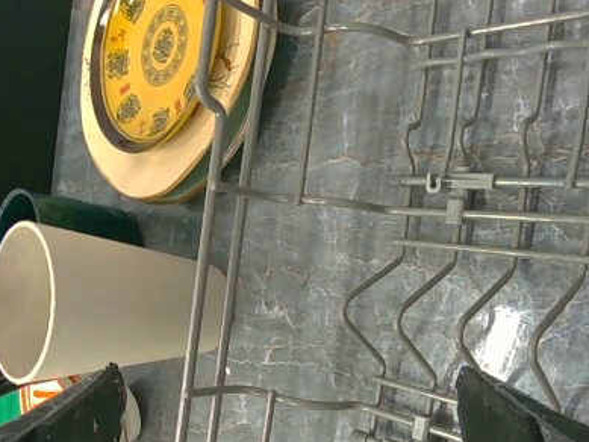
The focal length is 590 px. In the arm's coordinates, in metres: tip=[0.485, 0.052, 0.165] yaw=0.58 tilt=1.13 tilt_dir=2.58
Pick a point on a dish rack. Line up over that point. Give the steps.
Dish rack: at (514, 194)
Where the gripper would land: (517, 373)
Offset right in the image ≈ 0.002 m
Offset up in the image ≈ 0.080 m
Image right, in the arm's axes = (cos(yaw), sin(yaw)) = (cos(0.58), sin(0.58)) = (0.836, 0.548)
Image up, in the arm's axes = (-sin(yaw), cos(yaw)) = (-0.548, 0.836)
Move = offset right × image right + offset up × image up = 0.002 × (0.836, 0.548) + 0.080 × (-0.548, 0.836) = (-0.042, 0.068) m
Goal = tip + move = (0.485, 0.052) + (-0.042, 0.068) = (0.443, 0.120) m
Distance to move = √((-0.042)² + 0.068²) = 0.080 m
Lined up already (within 0.02 m)? 0.080 ≥ 0.02, so no
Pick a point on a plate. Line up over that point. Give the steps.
Plate: at (150, 173)
Where the gripper would land: (517, 373)
Offset right in the image ≈ -0.232 m
Offset up in the image ≈ 0.134 m
Image right, in the arm's axes = (cos(yaw), sin(yaw)) = (cos(0.58), sin(0.58)) = (0.836, 0.548)
Image up, in the arm's axes = (-sin(yaw), cos(yaw)) = (-0.548, 0.836)
Move = offset right × image right + offset up × image up = -0.232 × (0.836, 0.548) + 0.134 × (-0.548, 0.836) = (-0.267, -0.015) m
Goal = tip + move = (0.485, 0.052) + (-0.267, -0.015) = (0.218, 0.037) m
Distance to move = √((-0.267)² + (-0.015)²) = 0.267 m
Lined up already (within 0.02 m)? 0.267 ≥ 0.02, so no
